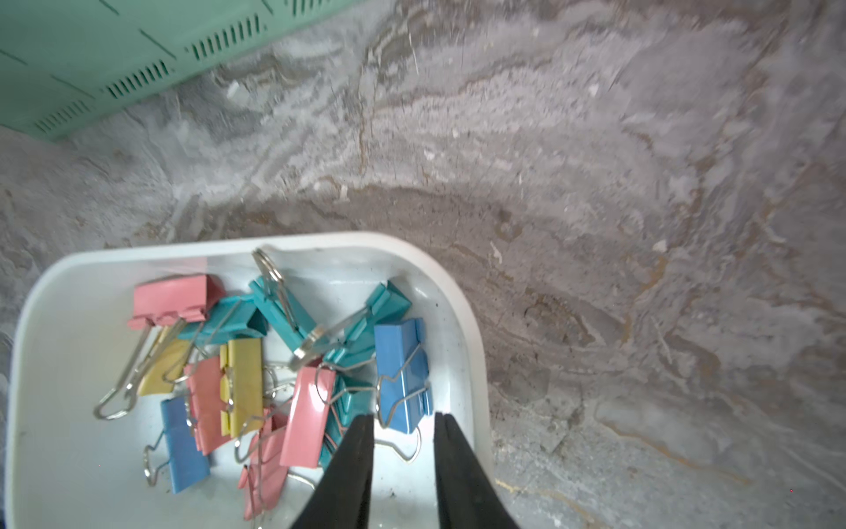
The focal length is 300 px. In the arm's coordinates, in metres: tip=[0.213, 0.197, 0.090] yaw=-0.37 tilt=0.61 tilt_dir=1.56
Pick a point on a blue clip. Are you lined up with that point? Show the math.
Blue clip: at (403, 397)
Where the gripper would land if lowered straight down: (439, 371)
Offset right in the image ≈ -0.015 m
Offset up in the image ≈ -0.007 m
Image right, in the arm's axes = (cos(yaw), sin(yaw)) = (cos(-0.37), sin(-0.37)) = (0.932, -0.362)
Image up, in the arm's axes = (-sin(yaw), cos(yaw)) = (0.362, 0.932)
Move = offset right · image right + offset up · image up = -0.015 · (0.932, -0.362) + (-0.007) · (0.362, 0.932) = (-0.017, -0.001) m
New position = tip + move = (0.213, 0.197) + (-0.017, -0.001) = (0.196, 0.196) m
Length of the move = √((-0.017)² + (-0.001)²) = 0.017 m
Lined up (within 0.02 m)? 0.017 < 0.02, so yes
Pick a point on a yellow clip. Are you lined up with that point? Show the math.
Yellow clip: at (242, 382)
Where the gripper would land if lowered straight down: (439, 371)
Offset right in the image ≈ -0.117 m
Offset up in the image ≈ -0.010 m
Image right, in the arm's axes = (cos(yaw), sin(yaw)) = (cos(-0.37), sin(-0.37)) = (0.932, -0.362)
Image up, in the arm's axes = (-sin(yaw), cos(yaw)) = (0.362, 0.932)
Move = offset right · image right + offset up · image up = -0.117 · (0.932, -0.362) + (-0.010) · (0.362, 0.932) = (-0.113, 0.033) m
New position = tip + move = (0.213, 0.197) + (-0.113, 0.033) = (0.100, 0.230) m
Length of the move = √((-0.113)² + 0.033²) = 0.118 m
Lined up (within 0.02 m)? 0.118 ≥ 0.02, so no
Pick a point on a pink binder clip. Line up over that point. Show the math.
Pink binder clip: at (168, 300)
Where the gripper would land if lowered straight down: (439, 371)
Offset right in the image ≈ -0.167 m
Offset up in the image ≈ 0.036 m
Image right, in the arm's axes = (cos(yaw), sin(yaw)) = (cos(-0.37), sin(-0.37)) = (0.932, -0.362)
Image up, in the arm's axes = (-sin(yaw), cos(yaw)) = (0.362, 0.932)
Move = offset right · image right + offset up · image up = -0.167 · (0.932, -0.362) + 0.036 · (0.362, 0.932) = (-0.143, 0.094) m
New position = tip + move = (0.213, 0.197) + (-0.143, 0.094) = (0.070, 0.291) m
Length of the move = √((-0.143)² + 0.094²) = 0.171 m
Already lined up (within 0.02 m)? 0.171 ≥ 0.02, so no
